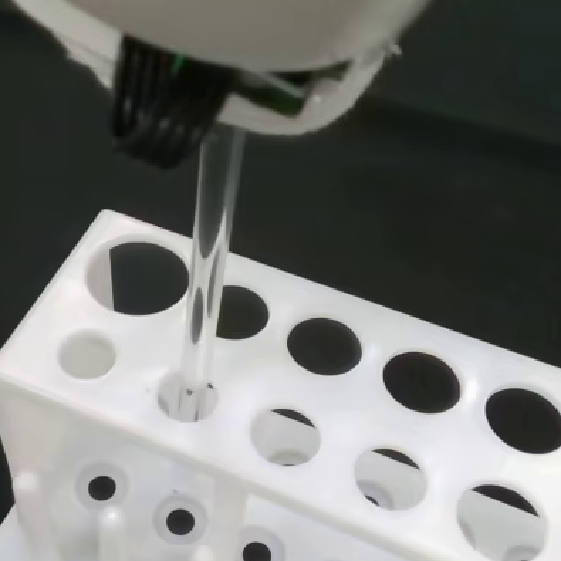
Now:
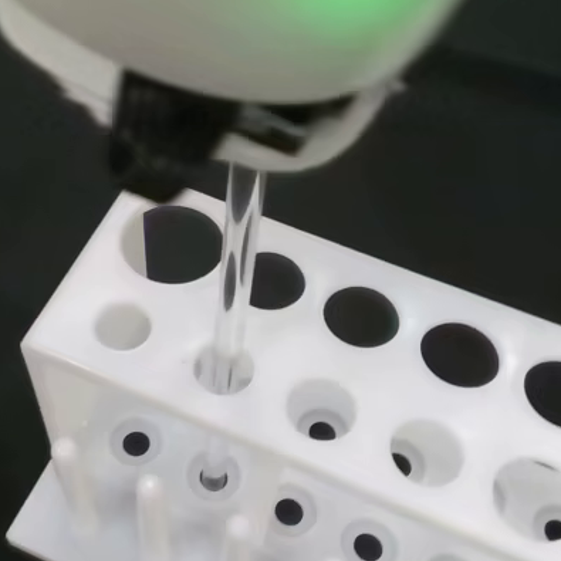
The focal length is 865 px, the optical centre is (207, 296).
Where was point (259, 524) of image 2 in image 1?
[225, 560]
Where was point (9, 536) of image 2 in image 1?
out of view
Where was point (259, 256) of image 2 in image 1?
[225, 289]
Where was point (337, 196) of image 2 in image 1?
[301, 245]
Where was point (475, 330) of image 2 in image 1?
[436, 358]
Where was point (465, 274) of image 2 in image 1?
[428, 319]
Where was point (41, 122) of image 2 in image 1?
[10, 175]
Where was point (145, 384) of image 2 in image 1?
[109, 412]
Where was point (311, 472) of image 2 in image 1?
[277, 498]
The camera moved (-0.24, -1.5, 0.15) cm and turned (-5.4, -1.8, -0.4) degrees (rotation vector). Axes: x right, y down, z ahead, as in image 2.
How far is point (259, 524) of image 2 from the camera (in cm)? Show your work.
Same point in image 1: (225, 560)
Lens distortion: small
Without the rotation = (225, 560) rotated by (5.4, 1.8, 0.4) degrees = (250, 474)
Shift in y = 474 − 524 = -50 px
Pixels from centre = 474 − 296 = 178 px
Depth = (focal length × move down − pixels from centre × move ahead) / shift = (865 × (-1.5) − 178 × 0.15) / (-50) = (-1297.5 − 26.7) / (-50) = -1324.2 / (-50) = 26.5 cm
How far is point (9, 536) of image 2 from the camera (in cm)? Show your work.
Same point in image 1: out of view, so can't triangulate
Estimated depth ≈ 29.8 cm
